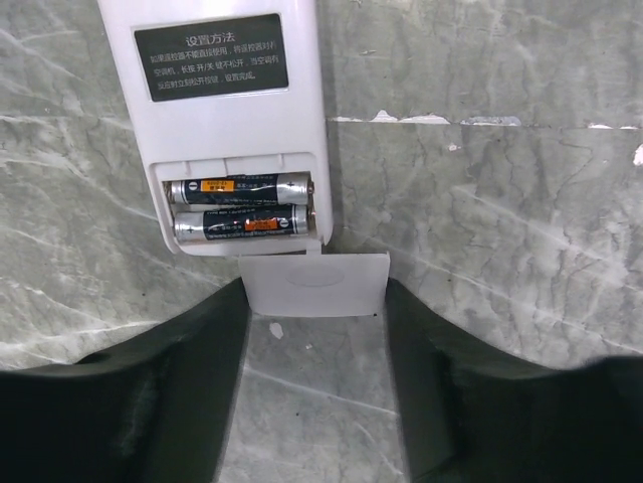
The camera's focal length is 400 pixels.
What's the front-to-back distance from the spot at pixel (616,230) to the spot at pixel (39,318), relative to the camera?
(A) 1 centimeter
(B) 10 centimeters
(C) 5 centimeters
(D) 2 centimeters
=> D
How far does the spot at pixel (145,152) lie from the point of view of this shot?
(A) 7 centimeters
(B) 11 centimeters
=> B
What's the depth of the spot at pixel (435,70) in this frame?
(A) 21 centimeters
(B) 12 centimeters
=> B
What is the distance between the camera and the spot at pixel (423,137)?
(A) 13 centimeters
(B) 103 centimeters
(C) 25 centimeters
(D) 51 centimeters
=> A
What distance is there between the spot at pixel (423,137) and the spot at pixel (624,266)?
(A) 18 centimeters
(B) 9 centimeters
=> B
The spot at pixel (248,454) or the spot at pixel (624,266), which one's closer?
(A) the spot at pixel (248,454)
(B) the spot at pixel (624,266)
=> B
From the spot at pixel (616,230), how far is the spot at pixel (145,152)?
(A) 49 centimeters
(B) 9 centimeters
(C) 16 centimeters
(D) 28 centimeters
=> C
